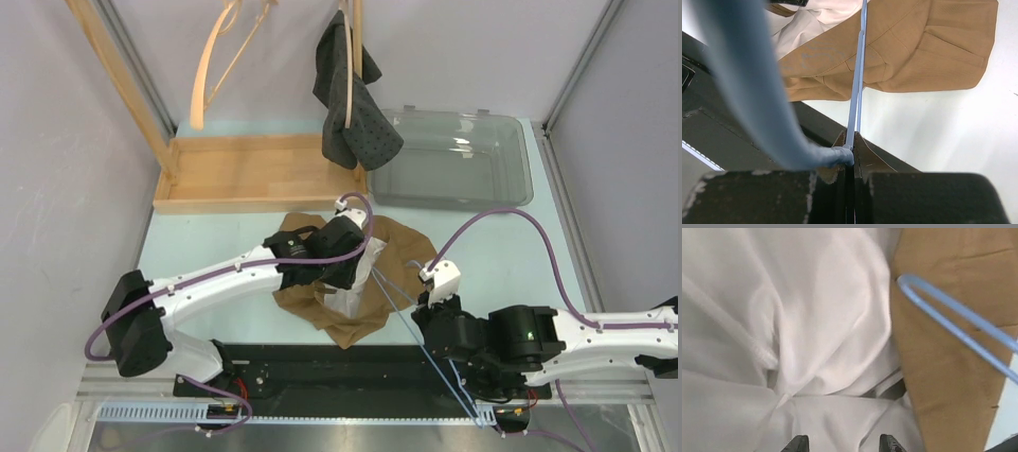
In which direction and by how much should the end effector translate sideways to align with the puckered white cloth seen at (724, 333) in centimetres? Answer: left 5.2cm
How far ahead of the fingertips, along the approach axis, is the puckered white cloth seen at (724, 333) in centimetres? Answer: 5.0cm
